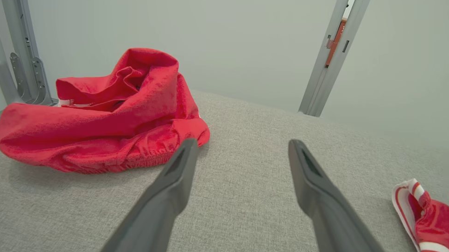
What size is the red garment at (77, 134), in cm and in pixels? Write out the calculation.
Real span ≈ 19.5 cm
Edges: (18, 160), (187, 88)
Span in the image = √((187 - 18)² + (160 - 88)²) = 184 px
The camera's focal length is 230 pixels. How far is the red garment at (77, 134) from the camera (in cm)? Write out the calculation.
Distance from the camera = focal length · real span / span in the image = 230 · 19.5 / 184 = 24.4 cm
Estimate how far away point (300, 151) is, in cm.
9.6
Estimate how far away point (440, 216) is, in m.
0.23
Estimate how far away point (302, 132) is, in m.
0.40
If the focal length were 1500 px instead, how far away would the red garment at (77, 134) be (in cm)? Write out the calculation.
Distance from the camera = focal length · real span / span in the image = 1500 · 19.5 / 184 = 159.0 cm
